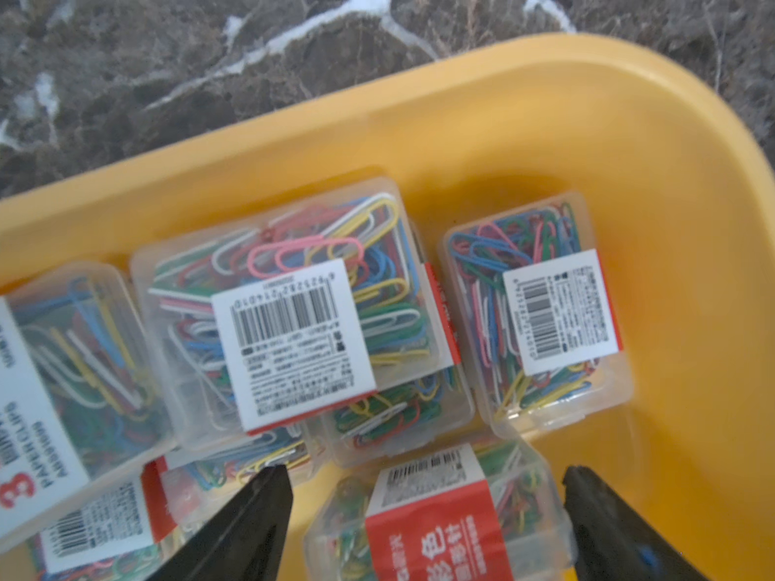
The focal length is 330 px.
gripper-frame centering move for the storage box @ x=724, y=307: right by 77 millimeters; up by 47 millimeters
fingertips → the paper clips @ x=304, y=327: 54 millimeters
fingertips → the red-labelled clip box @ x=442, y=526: 28 millimeters
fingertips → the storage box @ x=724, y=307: 91 millimeters
